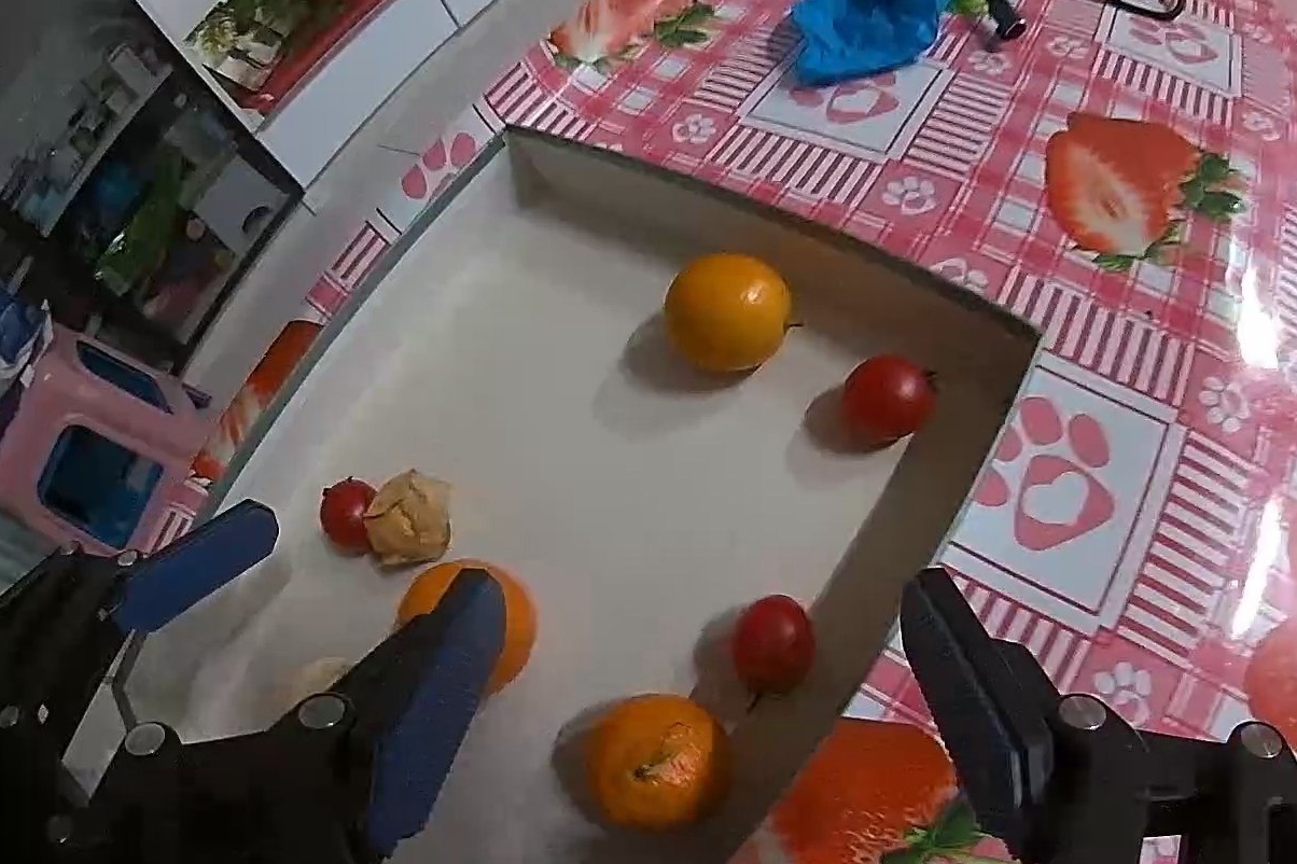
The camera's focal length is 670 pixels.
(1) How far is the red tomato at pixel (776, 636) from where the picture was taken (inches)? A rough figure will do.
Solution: 6
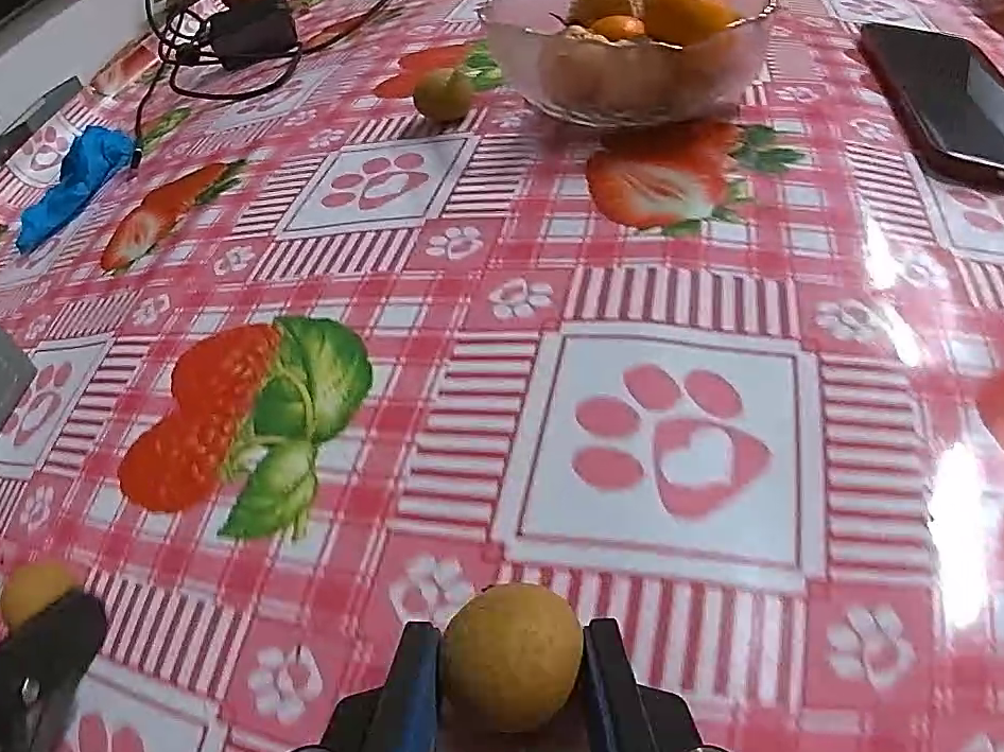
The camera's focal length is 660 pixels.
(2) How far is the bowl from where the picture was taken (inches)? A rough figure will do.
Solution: 8
